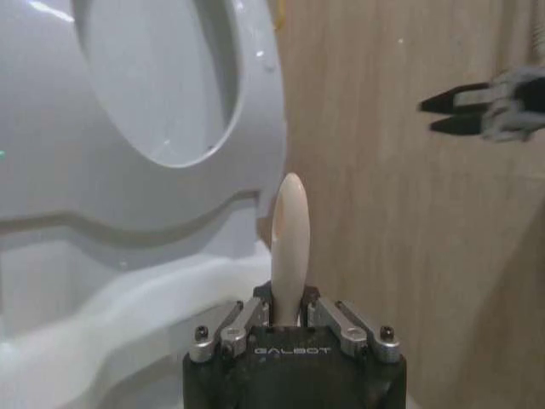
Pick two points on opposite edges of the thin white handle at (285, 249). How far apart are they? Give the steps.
True size: about 2.4 cm
Endpoints: (271, 249), (309, 249)
Size in the image = 309 - 271 = 38 px
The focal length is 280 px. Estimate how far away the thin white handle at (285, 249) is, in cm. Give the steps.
Distance = focal length * true size / size in the image = 280 * 2.4 / 38 = 17.7 cm
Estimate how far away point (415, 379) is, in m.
0.678
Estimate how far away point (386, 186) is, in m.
0.671
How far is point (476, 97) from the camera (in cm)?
27.0
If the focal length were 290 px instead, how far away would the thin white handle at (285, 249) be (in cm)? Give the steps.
Distance = focal length * true size / size in the image = 290 * 2.4 / 38 = 18.3 cm
